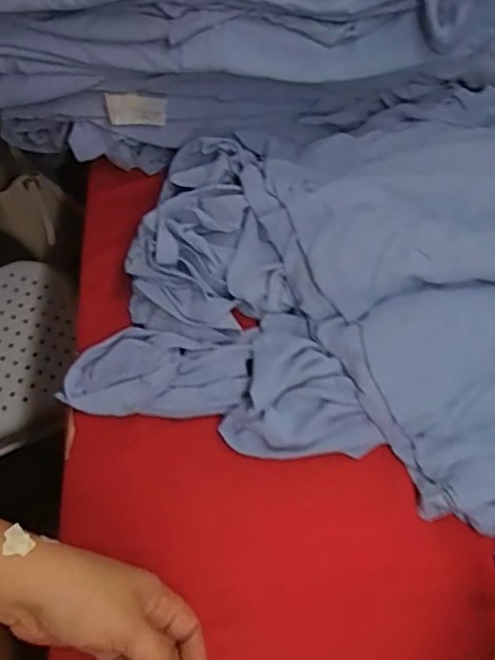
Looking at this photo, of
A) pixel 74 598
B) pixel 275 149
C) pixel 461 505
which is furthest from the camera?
pixel 275 149

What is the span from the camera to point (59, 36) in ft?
1.929

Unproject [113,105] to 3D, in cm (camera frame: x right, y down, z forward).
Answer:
(-15.3, -25.6, 65.1)

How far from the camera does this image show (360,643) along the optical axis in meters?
0.547

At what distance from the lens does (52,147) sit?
2.446 ft

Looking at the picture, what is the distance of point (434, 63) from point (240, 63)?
20.9 centimetres

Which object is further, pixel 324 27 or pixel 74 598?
pixel 324 27

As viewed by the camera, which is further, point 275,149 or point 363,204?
point 275,149

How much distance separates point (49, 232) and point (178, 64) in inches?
17.56

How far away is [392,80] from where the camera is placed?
65.0 cm

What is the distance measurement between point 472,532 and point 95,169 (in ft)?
1.803

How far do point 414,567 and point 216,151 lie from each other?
0.453 metres

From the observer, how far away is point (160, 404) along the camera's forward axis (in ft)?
1.964

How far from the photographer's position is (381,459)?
580mm

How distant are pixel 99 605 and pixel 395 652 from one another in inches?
10.05

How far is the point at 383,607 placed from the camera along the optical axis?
0.551m

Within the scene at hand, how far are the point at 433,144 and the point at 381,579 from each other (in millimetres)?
420

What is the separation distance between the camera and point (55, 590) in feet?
1.372

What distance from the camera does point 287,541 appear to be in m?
0.573

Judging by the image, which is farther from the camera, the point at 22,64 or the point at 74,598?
the point at 22,64

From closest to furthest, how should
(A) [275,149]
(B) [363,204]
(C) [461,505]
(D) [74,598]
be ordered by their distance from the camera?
(D) [74,598] < (C) [461,505] < (B) [363,204] < (A) [275,149]

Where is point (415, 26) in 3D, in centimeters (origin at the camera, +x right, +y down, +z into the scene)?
(17.7, -32.0, 59.8)

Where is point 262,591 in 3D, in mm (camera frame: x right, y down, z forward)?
(11, 218, 563)
